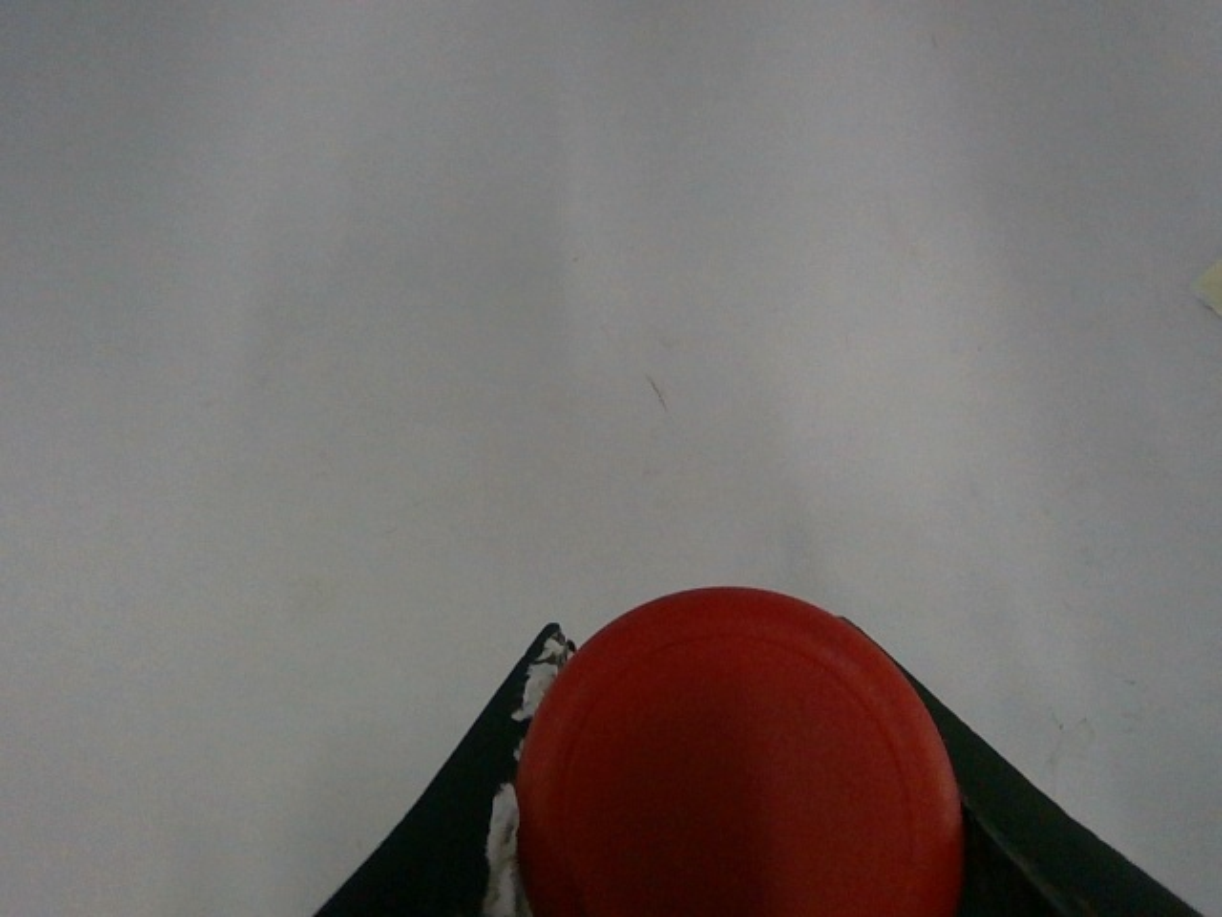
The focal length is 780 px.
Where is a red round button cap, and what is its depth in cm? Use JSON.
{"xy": [732, 755], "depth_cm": 6.7}
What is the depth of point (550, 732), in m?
0.068
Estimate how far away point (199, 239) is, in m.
0.188
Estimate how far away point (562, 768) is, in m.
0.066
